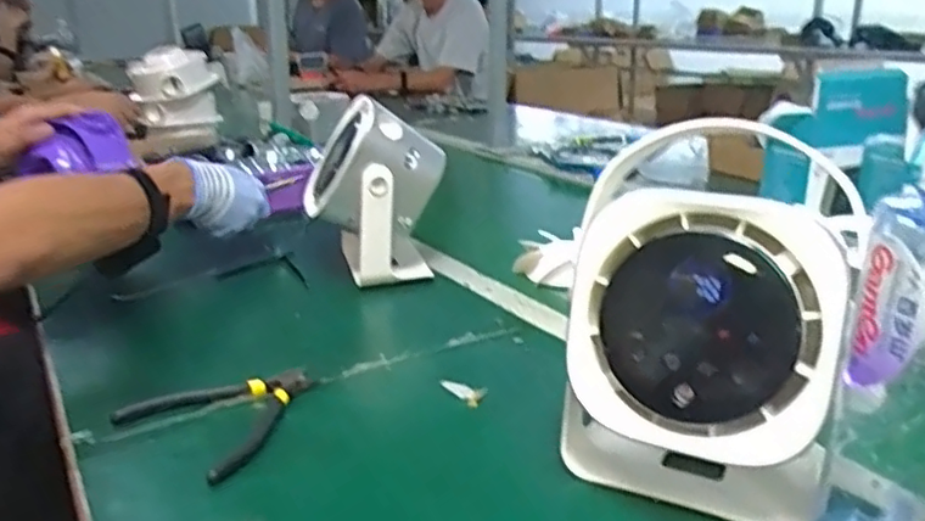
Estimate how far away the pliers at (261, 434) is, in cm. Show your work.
Edges: (111, 423), (313, 383)
True size across the view ~ 15.2 cm
Size in pixels = sqrt((313 - 111)**2 + (423 - 383)**2) = 206 px
Focal length ~ 740 px
Distance = focal length * true size / size in pixels = 740 * 15.2 / 206 = 54.6 cm
